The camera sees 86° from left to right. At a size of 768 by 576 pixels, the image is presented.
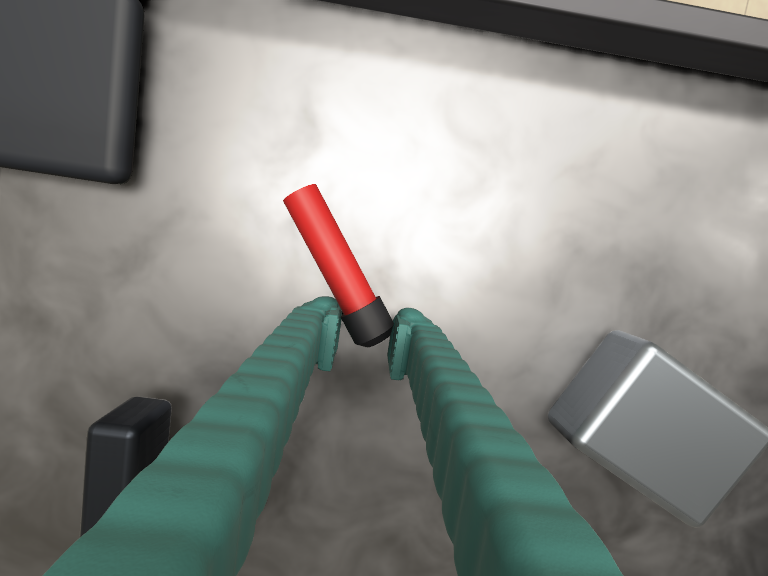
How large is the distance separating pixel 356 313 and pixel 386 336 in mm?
28

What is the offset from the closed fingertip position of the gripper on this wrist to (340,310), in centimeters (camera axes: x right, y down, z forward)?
(-1.7, -1.9, -0.6)

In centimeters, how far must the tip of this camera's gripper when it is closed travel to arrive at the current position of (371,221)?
8.5

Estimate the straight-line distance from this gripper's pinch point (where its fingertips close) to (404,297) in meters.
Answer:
0.042

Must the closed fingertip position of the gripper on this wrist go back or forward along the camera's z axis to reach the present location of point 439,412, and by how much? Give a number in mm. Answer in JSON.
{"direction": "back", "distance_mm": 143}

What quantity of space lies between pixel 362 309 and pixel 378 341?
2.6 centimetres

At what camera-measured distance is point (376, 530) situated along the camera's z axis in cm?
33.3

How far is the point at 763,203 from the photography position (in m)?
0.314

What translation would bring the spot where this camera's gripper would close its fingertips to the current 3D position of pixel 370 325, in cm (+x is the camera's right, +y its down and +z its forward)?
(0.5, -1.0, -2.0)

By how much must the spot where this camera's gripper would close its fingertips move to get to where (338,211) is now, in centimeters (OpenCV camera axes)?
(-1.9, -9.1, 0.1)

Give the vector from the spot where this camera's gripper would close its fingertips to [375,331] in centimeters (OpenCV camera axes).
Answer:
(0.8, -0.6, -1.9)

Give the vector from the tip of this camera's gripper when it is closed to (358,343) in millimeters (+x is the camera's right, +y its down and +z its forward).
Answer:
(-4, 4, -13)

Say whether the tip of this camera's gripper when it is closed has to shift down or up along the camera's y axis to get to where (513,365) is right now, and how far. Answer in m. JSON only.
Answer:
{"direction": "down", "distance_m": 0.025}

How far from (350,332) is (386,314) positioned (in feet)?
0.093

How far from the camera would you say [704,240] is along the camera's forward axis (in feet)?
1.037

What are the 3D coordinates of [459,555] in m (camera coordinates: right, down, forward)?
(0.020, 0.069, 0.107)

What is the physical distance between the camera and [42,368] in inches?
12.08

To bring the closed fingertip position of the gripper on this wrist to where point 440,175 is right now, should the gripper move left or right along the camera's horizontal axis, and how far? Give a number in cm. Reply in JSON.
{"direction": "right", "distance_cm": 5.5}

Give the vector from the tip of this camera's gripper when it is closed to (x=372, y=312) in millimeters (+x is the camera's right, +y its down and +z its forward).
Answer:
(6, -19, -19)

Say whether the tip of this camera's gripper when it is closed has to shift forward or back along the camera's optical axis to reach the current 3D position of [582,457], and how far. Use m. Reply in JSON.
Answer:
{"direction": "forward", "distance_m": 0.032}
